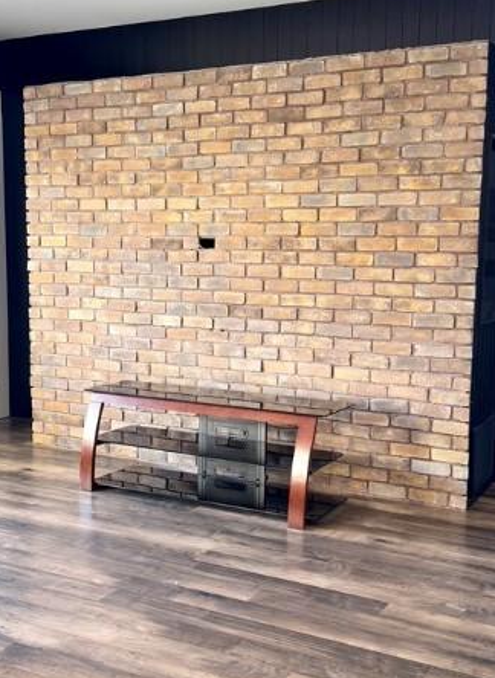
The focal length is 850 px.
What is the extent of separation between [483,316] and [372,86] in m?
1.25

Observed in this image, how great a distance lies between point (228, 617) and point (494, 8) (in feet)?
11.2

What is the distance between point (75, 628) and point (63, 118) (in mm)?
3197

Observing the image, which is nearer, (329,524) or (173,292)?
(329,524)

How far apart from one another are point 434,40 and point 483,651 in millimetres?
3247

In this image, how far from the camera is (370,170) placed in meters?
4.25

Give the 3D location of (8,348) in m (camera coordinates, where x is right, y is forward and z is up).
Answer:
(-1.78, 6.19, -0.07)

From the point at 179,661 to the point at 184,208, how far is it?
270 cm

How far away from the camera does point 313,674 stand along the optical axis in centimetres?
257

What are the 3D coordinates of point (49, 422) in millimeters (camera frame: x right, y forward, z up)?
(-1241, 5222, -522)

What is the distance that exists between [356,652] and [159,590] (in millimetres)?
793

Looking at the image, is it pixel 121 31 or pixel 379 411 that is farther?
pixel 121 31

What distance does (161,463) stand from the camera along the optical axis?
15.9 ft

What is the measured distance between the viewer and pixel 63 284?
507 centimetres

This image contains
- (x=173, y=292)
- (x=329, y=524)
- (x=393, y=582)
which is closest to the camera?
(x=393, y=582)

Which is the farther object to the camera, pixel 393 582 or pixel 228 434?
pixel 228 434

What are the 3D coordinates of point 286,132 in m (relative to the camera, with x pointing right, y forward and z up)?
(0.20, 4.39, 1.07)

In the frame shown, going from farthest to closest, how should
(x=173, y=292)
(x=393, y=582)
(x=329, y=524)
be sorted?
(x=173, y=292)
(x=329, y=524)
(x=393, y=582)

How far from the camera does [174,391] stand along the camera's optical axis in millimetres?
4451

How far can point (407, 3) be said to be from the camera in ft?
15.5

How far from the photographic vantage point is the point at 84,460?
170 inches

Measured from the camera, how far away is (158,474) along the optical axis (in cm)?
458

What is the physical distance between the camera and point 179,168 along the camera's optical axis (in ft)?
15.3
